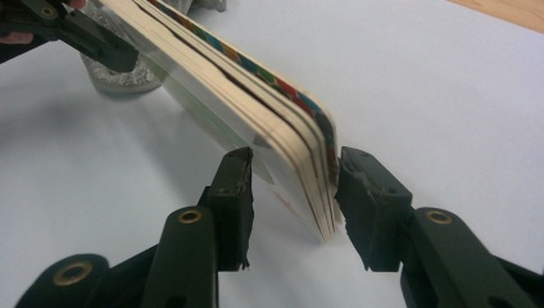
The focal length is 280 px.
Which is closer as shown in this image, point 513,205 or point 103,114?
point 513,205

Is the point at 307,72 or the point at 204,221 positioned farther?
the point at 307,72

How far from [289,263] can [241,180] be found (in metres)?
0.113

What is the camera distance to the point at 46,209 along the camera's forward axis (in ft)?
0.748

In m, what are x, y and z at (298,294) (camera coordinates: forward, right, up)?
(0.166, 0.017, -0.084)

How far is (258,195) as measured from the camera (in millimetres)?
204

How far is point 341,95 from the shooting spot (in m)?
0.247

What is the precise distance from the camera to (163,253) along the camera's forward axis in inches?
2.39

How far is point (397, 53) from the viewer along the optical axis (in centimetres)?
26.7

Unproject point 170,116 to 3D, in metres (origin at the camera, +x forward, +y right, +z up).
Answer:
(0.266, -0.096, 0.037)

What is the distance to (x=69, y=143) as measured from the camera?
0.267 meters

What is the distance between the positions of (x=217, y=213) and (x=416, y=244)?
52mm

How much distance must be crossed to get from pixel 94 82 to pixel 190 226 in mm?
305

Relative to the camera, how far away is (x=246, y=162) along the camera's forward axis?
96 mm

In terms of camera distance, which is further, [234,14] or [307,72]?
[234,14]

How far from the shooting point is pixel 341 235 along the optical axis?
0.181 meters

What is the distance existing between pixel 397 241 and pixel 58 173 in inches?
11.15
